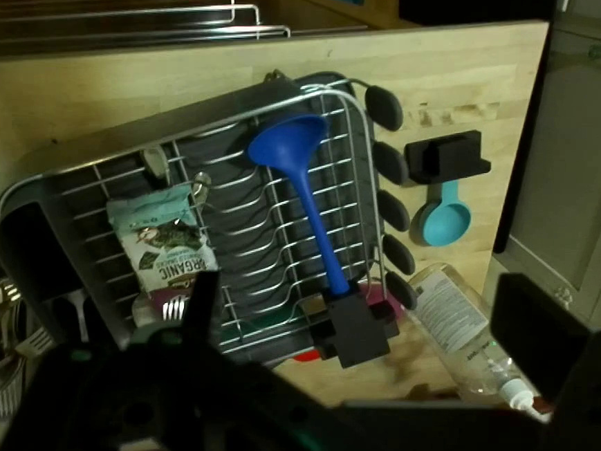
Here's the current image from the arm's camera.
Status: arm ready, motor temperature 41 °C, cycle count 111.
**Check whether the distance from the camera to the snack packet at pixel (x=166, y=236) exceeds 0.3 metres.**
yes

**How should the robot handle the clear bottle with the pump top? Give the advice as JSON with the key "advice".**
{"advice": "Grip it gently around the body, keep it from tipping, and avoid pressing the pump so nothing squirts out."}

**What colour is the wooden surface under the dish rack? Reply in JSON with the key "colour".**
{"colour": "light tan"}

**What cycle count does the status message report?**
The reported cycle count is 111.

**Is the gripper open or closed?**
The gripper is open.

